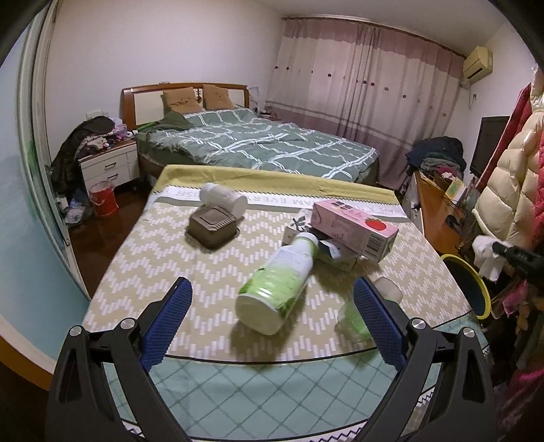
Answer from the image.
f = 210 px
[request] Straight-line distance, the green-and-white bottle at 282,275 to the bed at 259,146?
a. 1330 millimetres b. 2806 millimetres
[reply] a
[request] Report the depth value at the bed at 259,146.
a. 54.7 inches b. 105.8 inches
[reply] a
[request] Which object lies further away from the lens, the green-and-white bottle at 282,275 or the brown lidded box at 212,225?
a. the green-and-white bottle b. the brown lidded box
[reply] b
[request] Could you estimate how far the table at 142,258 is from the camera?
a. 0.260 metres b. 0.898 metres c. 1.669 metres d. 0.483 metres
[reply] a
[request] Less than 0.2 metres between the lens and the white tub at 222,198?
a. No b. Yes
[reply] a
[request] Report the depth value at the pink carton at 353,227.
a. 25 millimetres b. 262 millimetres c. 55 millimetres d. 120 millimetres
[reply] b
